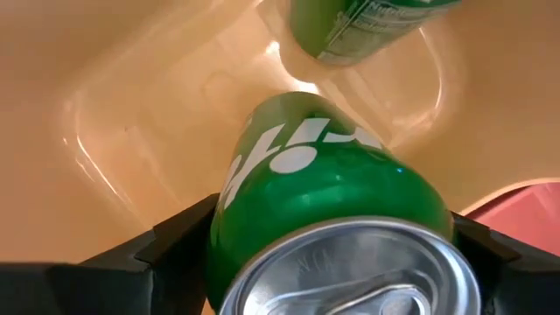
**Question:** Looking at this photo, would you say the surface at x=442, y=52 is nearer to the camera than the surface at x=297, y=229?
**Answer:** Nope.

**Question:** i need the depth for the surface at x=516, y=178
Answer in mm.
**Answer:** It's about 118mm away.

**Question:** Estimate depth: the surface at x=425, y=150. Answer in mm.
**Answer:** Depth: 173mm.

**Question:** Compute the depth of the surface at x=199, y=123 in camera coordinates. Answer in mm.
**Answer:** Around 179mm.

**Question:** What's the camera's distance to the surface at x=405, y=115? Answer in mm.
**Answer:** I'd estimate 178mm.

